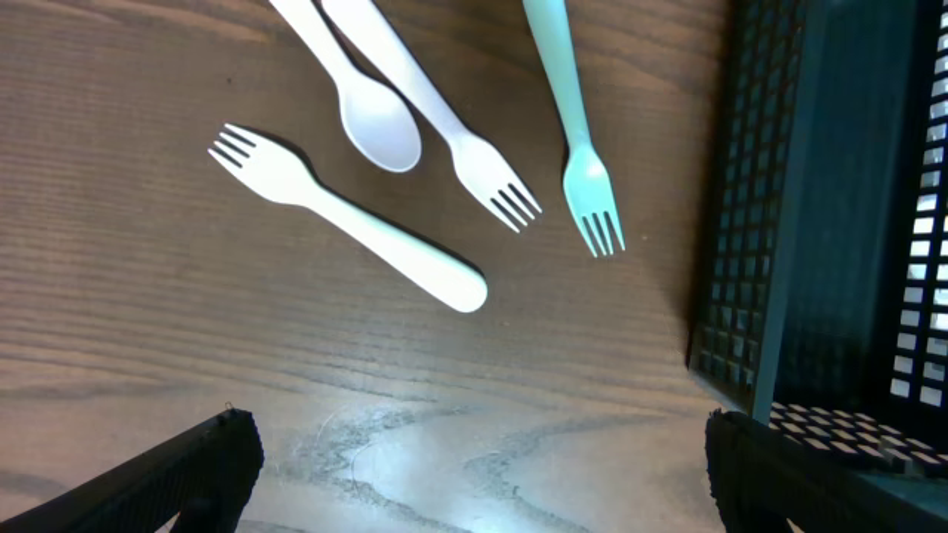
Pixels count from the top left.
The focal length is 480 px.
Q1. To place a cup beside the teal fork at (587, 187) on the side away from the white fork at (261, 163), should it go left or right of the teal fork at (587, 187) in the image?
A1. right

Q2. After rotating the picture a whole turn, is the white fork at (261, 163) on the left or right of the teal fork at (587, 187)?
A2. left

